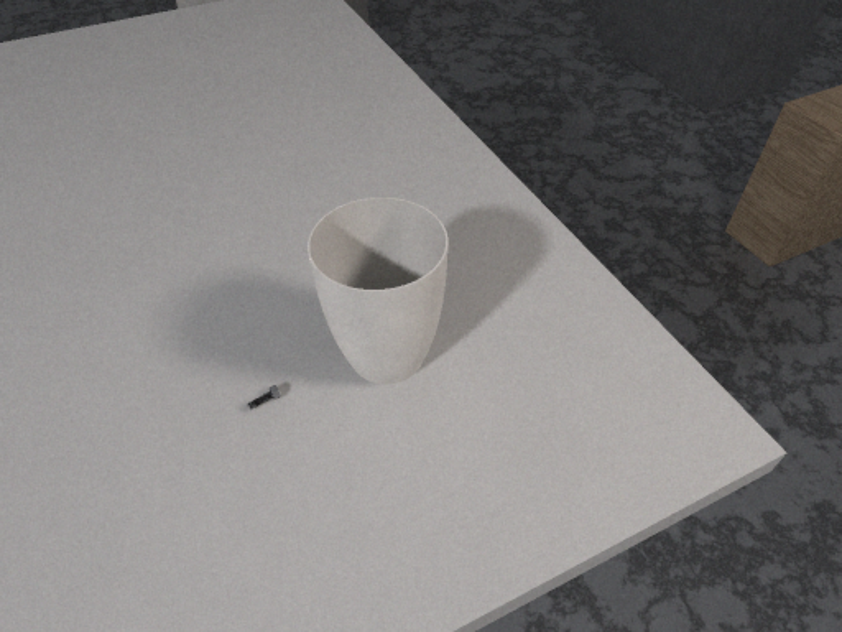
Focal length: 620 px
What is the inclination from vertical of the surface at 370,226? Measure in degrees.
2
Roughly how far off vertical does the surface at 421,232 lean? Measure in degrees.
2
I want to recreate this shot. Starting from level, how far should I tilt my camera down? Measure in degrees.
48
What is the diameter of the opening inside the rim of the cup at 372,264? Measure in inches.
3.3
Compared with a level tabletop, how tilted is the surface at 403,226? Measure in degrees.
88
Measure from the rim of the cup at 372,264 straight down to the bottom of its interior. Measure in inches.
4.3
